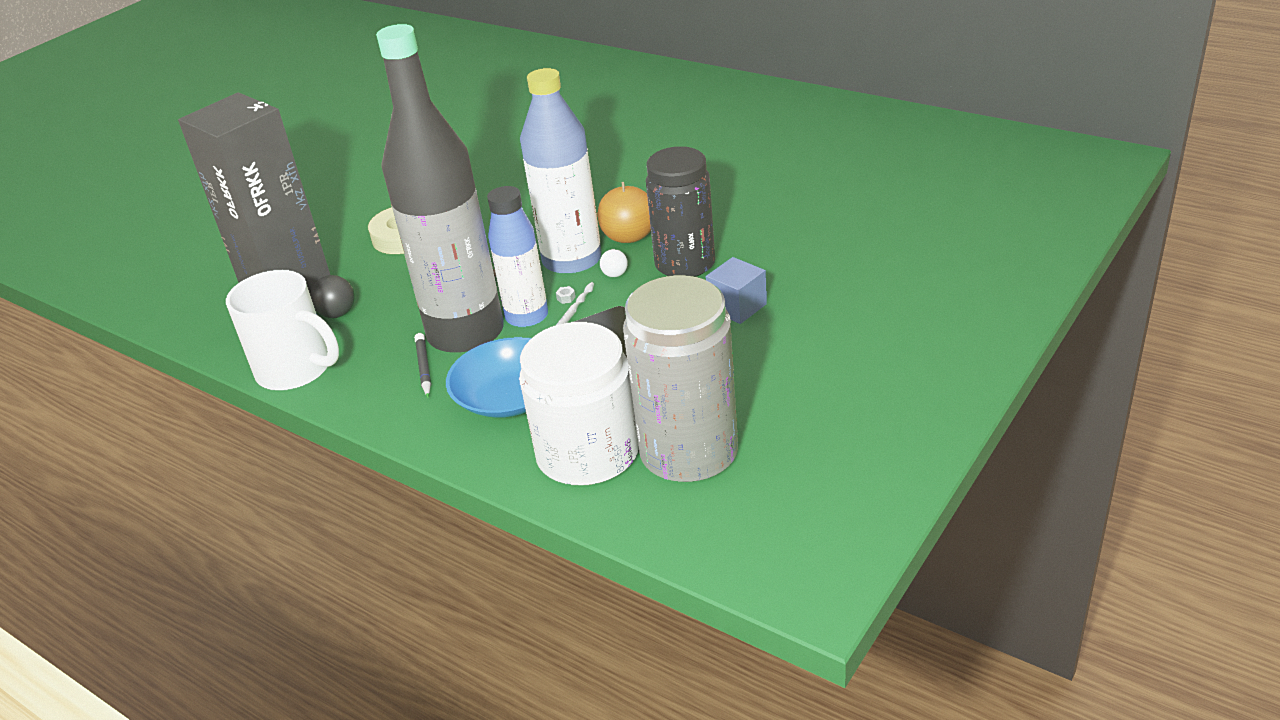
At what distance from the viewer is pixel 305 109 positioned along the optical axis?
157.4 cm

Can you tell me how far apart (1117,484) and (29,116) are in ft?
6.223

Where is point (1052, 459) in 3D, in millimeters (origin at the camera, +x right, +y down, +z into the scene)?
(566, 136, 1605)

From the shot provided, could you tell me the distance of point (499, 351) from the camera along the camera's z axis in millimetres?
1070

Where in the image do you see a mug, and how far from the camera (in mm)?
(282,332), 1051 mm

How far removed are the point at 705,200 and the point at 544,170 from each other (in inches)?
6.19

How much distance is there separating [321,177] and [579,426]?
26.49 inches

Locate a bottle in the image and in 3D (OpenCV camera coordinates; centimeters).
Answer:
[436, 208], at (-17.6, -13.1, 101.1)

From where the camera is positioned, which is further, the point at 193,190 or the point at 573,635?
the point at 573,635

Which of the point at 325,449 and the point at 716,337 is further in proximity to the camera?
the point at 325,449

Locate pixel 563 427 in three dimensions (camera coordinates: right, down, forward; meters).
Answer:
(-0.059, 0.052, 0.902)

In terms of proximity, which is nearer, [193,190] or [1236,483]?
[193,190]

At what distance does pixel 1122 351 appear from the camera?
1.446 meters

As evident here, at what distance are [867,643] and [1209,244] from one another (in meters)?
2.278

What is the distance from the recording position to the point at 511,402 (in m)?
1.033

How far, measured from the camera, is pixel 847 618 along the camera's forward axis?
2.674 feet

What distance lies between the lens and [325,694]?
1.952m

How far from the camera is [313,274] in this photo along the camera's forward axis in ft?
3.851

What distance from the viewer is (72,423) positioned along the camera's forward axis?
2.605 meters
